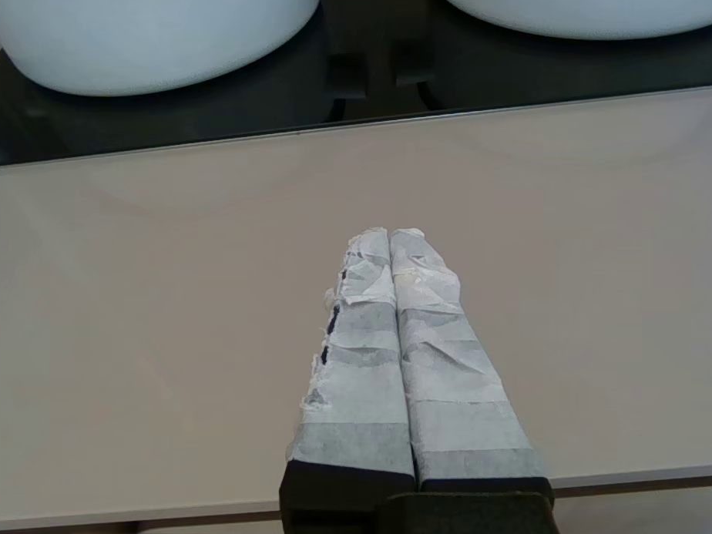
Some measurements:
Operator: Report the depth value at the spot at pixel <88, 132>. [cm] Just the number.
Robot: 41.6
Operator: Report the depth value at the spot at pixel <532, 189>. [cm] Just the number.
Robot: 33.0
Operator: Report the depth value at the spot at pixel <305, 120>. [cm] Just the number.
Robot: 40.1
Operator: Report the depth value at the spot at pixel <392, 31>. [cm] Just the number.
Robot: 48.2
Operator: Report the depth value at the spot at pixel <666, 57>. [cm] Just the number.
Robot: 41.5
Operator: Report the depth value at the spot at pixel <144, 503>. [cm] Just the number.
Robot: 21.9
